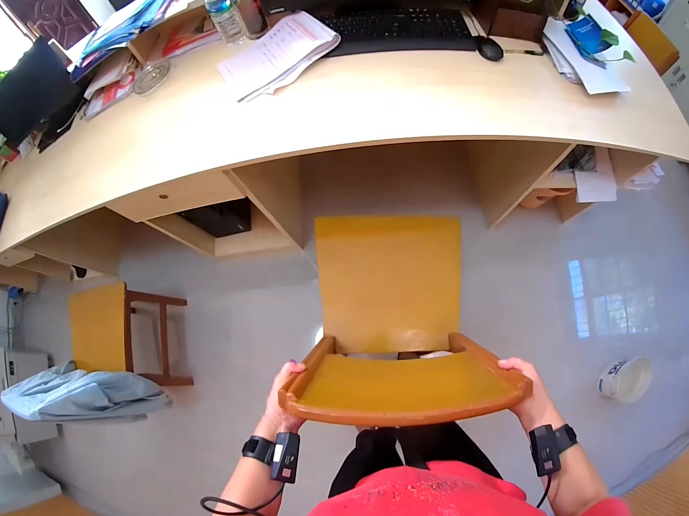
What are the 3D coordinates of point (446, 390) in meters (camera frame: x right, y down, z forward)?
(0.134, 0.177, 0.376)

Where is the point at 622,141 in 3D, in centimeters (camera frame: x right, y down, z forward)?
(72.3, -32.1, 53.9)

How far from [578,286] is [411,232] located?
11.142ft

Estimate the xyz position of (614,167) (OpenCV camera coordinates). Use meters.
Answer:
(0.967, -0.341, 0.785)

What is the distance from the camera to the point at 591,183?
78.7 centimetres

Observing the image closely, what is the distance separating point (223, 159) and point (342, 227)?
331 mm

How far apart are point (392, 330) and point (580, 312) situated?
11.836 ft

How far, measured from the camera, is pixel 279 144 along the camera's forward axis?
0.60m

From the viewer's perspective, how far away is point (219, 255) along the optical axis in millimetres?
1264

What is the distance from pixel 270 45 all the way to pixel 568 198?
4.088 feet

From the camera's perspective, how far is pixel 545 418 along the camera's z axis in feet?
1.06

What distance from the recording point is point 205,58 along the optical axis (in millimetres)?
671

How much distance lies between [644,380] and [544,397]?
1.08 meters

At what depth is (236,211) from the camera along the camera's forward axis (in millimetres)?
1075

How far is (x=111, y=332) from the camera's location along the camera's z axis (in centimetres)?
80.1

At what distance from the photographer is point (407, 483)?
9.43 inches

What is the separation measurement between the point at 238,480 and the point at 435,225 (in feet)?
2.17

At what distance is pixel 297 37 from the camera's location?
0.61 metres
